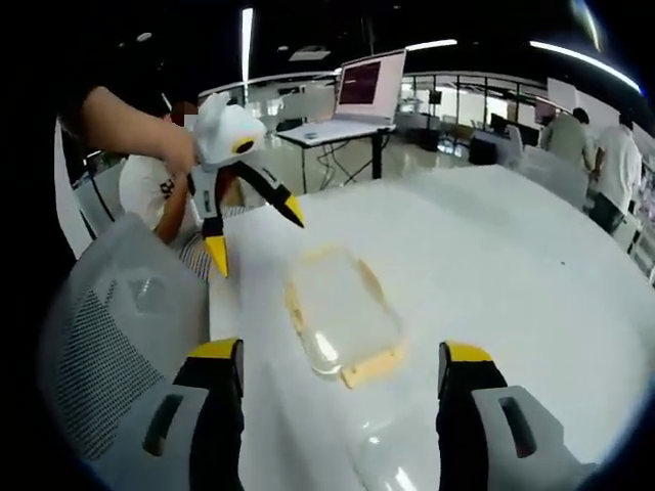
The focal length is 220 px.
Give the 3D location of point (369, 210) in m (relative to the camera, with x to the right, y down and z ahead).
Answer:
(0.071, -0.081, 0.443)

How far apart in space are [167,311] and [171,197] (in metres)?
0.502

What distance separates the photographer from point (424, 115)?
4.071m

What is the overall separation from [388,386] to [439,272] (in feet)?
0.591

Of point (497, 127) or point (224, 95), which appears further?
point (497, 127)

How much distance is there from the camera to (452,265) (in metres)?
0.296

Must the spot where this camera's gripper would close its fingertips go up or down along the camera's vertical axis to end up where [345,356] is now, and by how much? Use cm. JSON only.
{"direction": "down", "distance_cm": 5.4}

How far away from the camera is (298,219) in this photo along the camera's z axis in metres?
0.300

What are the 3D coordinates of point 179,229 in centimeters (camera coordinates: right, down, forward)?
(-50.3, -6.2, 56.7)

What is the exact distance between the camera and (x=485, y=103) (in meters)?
3.151

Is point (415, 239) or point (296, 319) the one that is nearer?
point (296, 319)

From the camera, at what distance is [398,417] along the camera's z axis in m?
0.144

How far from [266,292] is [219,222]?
113 millimetres

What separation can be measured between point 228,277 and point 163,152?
21.1cm

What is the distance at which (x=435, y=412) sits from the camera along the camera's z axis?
14.1cm

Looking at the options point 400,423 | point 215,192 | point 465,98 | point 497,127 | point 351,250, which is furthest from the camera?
point 465,98

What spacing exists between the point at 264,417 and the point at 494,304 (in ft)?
0.994

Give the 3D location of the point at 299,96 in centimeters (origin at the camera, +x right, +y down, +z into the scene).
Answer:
(-88.8, -373.4, 431.0)

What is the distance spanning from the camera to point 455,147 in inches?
157.33

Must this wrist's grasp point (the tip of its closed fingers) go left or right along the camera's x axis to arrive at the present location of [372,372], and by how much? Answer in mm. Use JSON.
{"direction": "right", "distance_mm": 23}

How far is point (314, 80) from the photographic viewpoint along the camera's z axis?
163.46 inches

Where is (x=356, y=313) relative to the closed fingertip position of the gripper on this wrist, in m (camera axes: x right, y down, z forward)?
(0.013, 0.020, 0.117)

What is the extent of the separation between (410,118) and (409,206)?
510.3 cm

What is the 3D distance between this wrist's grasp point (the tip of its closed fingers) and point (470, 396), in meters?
0.082

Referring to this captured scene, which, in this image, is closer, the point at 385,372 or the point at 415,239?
the point at 385,372

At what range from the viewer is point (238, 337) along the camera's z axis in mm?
223

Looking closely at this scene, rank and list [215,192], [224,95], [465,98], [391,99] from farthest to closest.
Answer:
[465,98], [391,99], [215,192], [224,95]
